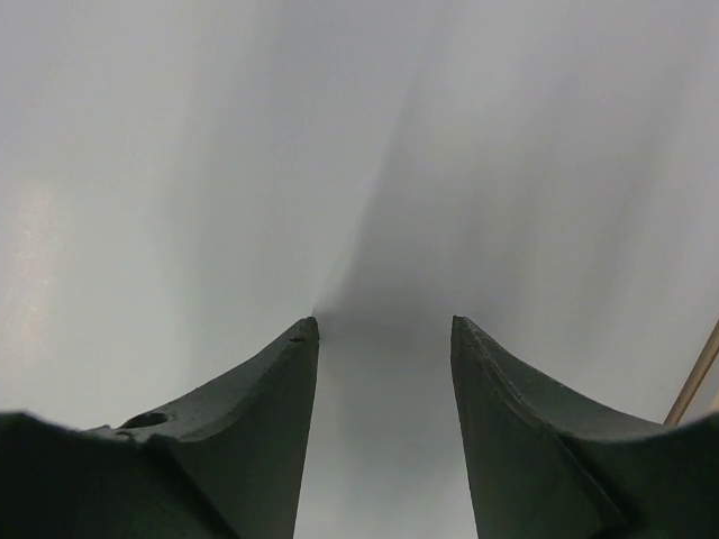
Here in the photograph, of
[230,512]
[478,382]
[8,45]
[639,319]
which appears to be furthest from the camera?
[639,319]

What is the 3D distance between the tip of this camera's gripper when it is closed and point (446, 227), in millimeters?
39

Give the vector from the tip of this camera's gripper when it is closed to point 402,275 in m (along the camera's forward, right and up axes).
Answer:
(0.009, 0.007, 0.016)

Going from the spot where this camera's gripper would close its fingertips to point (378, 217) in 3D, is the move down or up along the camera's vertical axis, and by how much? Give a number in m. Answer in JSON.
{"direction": "up", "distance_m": 0.034}

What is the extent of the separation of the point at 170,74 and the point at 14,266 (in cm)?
7.4

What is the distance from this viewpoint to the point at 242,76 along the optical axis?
0.149 m

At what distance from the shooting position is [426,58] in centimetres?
15.1

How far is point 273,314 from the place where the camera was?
0.513 feet

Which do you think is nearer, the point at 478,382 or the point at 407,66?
the point at 478,382

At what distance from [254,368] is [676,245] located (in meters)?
0.149

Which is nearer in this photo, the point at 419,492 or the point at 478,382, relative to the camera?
the point at 478,382

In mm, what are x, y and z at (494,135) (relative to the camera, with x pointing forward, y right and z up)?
(155, 44, 44)

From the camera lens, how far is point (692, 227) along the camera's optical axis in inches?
6.40

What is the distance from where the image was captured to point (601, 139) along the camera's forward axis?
158 millimetres

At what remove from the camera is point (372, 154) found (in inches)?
6.03

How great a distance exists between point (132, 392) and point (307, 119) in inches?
4.00

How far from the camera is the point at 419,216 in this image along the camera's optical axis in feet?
0.512

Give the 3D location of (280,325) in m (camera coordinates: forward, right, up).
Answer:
(0.157, -0.025, -0.018)

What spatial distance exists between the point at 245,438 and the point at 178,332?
0.088 m

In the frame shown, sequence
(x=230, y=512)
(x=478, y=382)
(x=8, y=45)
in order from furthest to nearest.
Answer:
(x=8, y=45)
(x=478, y=382)
(x=230, y=512)

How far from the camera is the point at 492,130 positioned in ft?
0.508

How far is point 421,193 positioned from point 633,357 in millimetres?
96

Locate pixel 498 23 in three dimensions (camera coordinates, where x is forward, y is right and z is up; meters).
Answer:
(0.152, 0.044, 0.079)

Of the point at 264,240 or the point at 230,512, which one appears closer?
the point at 230,512

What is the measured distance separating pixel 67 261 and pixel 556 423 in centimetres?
14.5

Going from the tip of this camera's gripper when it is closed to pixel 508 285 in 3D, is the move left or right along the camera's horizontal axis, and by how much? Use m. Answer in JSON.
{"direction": "right", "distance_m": 0.042}

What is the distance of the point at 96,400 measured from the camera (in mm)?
155
